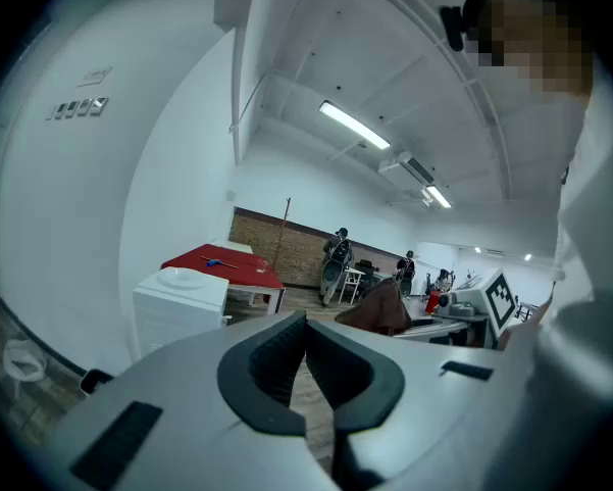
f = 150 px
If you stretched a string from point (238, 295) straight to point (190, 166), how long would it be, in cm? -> approx 187.1 cm
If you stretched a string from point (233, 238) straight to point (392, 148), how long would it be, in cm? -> approx 353.0 cm
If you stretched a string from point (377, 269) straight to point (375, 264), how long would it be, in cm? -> approx 16.3 cm
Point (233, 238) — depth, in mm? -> 2742 mm from the camera.
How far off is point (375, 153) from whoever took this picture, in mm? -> Estimated at 2759 mm.
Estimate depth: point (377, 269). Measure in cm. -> About 399.3 cm.
